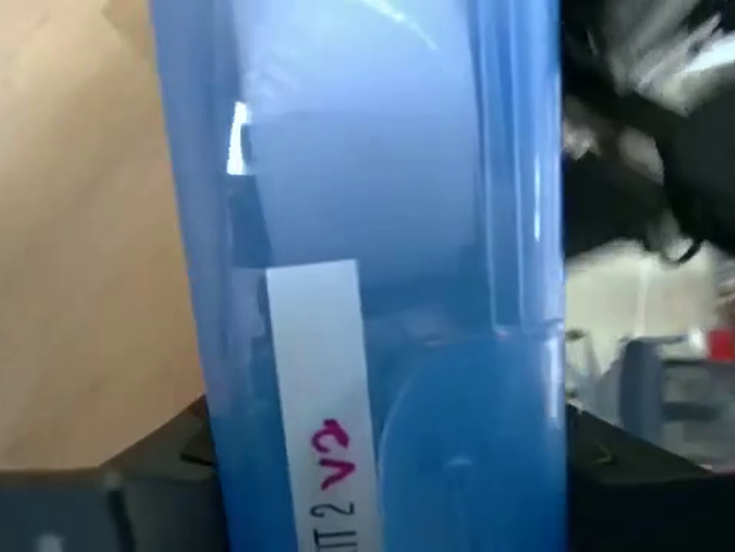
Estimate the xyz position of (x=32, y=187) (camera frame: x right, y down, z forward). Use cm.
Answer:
(-12.0, -3.2, 16.8)

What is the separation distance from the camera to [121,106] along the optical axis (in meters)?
0.203

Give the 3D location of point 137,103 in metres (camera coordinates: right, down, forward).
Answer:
(-0.101, -0.076, 0.210)

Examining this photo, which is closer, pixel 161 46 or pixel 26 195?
pixel 161 46

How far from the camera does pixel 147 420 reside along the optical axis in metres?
0.188

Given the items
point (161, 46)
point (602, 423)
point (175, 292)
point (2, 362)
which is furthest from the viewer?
point (175, 292)

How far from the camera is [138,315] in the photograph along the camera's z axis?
0.634 ft

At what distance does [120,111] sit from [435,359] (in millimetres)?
200

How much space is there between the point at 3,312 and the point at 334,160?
15.5cm

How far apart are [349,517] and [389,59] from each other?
52 mm

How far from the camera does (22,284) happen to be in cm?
15.9

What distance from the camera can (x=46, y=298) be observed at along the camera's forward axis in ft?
0.542

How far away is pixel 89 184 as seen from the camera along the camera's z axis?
0.608 ft

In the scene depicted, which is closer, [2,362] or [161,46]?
[161,46]

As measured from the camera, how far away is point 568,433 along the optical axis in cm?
7.0

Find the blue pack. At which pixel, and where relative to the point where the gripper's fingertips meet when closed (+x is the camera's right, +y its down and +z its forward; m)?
(366, 276), offset (-0.001, -0.021, -0.054)

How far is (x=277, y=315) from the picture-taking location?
0.055m
